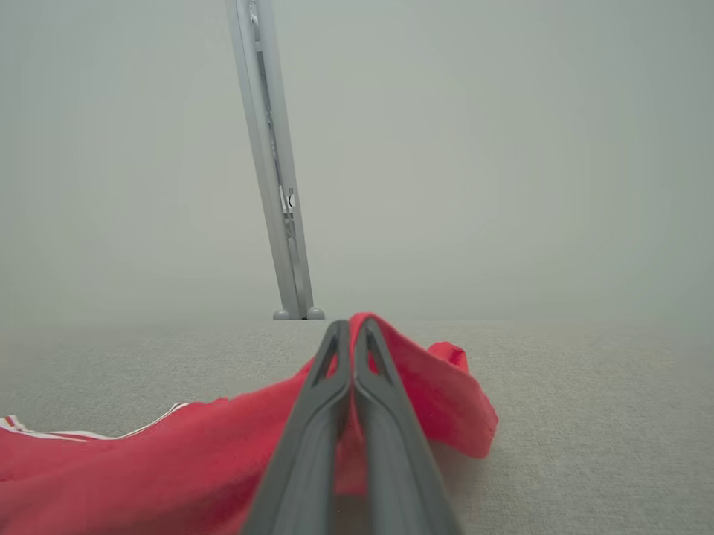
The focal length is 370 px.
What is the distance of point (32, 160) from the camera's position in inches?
30.62

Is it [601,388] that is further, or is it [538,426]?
[601,388]

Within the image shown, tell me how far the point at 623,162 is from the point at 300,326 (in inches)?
23.12

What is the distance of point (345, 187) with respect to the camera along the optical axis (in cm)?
71.5

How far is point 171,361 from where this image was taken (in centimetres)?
39.1

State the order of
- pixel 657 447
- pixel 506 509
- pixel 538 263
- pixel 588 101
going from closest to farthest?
pixel 506 509
pixel 657 447
pixel 588 101
pixel 538 263

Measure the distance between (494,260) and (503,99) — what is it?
27.4cm

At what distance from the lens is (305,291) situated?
2.647 ft

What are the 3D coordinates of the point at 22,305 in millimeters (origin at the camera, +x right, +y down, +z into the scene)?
(-885, 97, 920)

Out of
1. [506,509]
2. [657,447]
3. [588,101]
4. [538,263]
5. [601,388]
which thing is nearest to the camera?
[506,509]

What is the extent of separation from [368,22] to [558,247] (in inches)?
19.90

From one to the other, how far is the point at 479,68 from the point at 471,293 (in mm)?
391

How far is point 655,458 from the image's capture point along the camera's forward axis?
23.5cm

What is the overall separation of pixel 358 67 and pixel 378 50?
0.133 feet

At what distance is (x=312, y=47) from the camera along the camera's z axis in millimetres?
649

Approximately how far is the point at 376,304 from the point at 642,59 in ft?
1.936

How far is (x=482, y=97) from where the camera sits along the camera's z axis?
62.7 centimetres

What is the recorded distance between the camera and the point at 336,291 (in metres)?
0.793

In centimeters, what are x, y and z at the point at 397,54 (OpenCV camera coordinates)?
(6.6, -34.9, 63.0)

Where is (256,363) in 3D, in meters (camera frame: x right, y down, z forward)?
(-0.105, 0.100, 0.372)

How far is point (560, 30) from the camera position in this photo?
57.8cm

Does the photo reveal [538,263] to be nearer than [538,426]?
No

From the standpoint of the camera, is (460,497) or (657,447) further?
(657,447)
